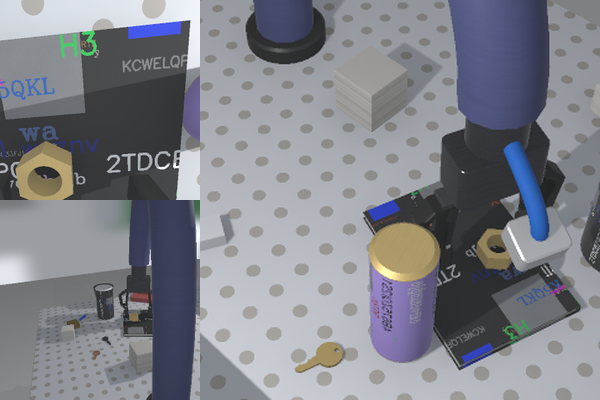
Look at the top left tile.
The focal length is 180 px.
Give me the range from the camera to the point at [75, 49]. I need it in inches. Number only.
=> 4.1
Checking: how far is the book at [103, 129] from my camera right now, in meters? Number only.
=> 0.116
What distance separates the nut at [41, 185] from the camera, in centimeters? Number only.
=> 10.9
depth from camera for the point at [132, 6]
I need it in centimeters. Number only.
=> 11.5
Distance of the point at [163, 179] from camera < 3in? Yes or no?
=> No
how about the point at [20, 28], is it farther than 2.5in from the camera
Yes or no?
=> Yes
